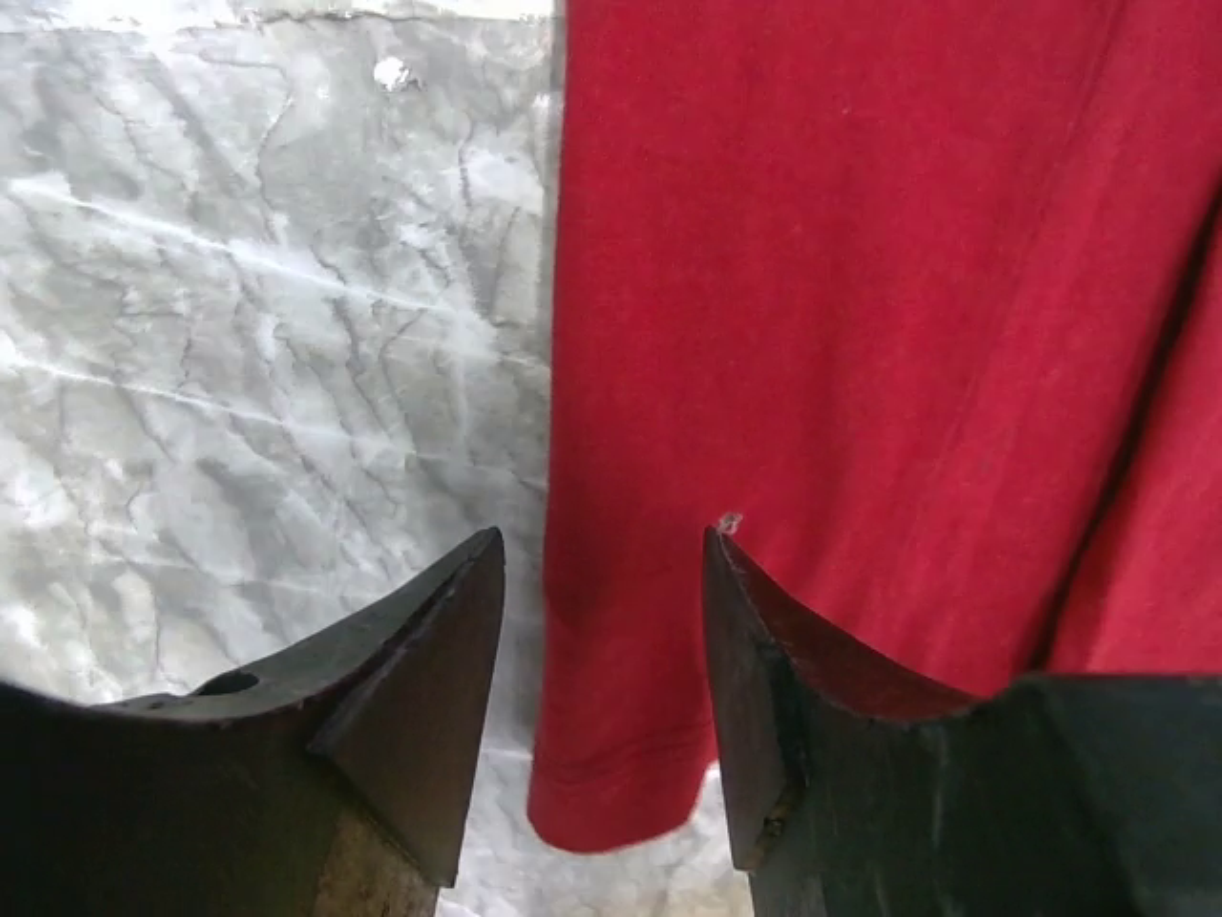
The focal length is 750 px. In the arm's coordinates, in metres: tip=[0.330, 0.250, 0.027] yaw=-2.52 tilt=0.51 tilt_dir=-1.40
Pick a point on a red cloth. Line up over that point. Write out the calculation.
Red cloth: pixel (881, 237)
Going straight down, the gripper lands at: (591, 527)
Gap right in the picture ~ 0.058 m
Gap up in the picture ~ 0.057 m
Picture right, in the arm's axes = (cos(yaw), sin(yaw)) = (cos(-2.52), sin(-2.52)) = (-0.813, -0.582)
Picture up, in the arm's axes = (-sin(yaw), cos(yaw)) = (0.582, -0.813)
Move = gap right * picture right + gap up * picture up = 0.058 * (-0.813, -0.582) + 0.057 * (0.582, -0.813) = (-0.014, -0.080) m
Target = tip + move = (0.330, 0.250) + (-0.014, -0.080) = (0.316, 0.170) m
Distance to move = sqrt((-0.014)**2 + (-0.080)**2) = 0.081 m
Lined up to begin with (within 0.02 m)? 0.081 >= 0.02, so no
